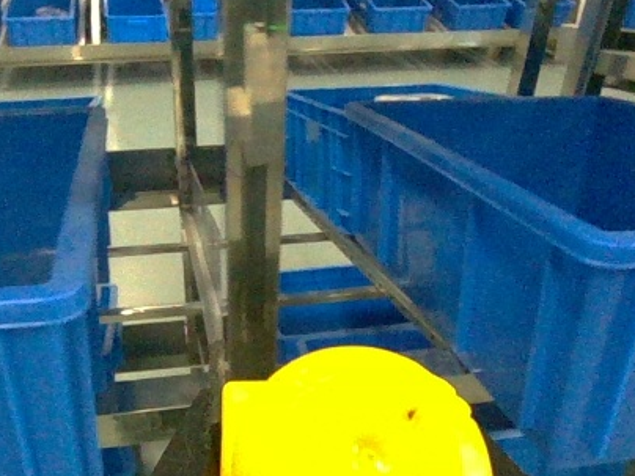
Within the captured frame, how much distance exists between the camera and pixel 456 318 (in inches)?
21.19

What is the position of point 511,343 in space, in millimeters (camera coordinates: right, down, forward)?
(138, 76, 461)

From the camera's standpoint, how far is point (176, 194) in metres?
1.172

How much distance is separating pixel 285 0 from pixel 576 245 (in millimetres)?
216

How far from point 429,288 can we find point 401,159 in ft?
0.430

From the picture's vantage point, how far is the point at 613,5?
3.826 feet

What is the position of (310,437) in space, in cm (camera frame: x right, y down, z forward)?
(-0.1, 2.1, 6.7)

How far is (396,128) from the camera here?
2.131 feet

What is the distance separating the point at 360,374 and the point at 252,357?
41.7 cm

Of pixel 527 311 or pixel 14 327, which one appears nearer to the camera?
pixel 14 327

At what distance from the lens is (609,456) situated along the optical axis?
17.27 inches

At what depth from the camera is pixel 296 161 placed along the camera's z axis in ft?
3.662

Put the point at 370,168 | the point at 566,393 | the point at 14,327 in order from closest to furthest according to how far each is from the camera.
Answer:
the point at 14,327
the point at 566,393
the point at 370,168

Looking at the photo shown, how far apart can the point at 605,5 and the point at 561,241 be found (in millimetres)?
962

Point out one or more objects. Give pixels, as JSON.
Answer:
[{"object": "steel post", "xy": [255, 120]}]

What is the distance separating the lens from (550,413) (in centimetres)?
43.0

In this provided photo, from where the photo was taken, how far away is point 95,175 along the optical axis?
466mm

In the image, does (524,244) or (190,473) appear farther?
(524,244)
